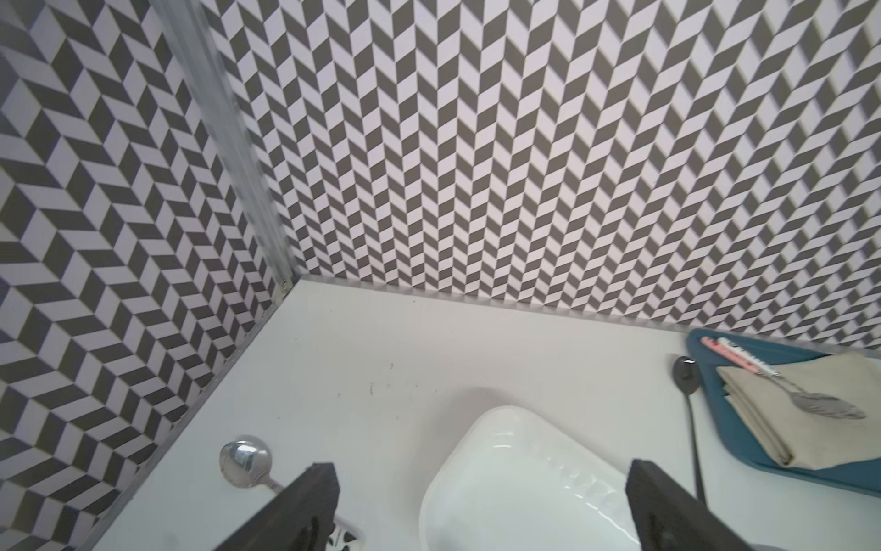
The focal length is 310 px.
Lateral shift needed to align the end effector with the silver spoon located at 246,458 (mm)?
237mm left
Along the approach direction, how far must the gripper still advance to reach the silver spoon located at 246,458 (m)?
0.16m
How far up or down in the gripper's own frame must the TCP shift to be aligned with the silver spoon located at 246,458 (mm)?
218mm down
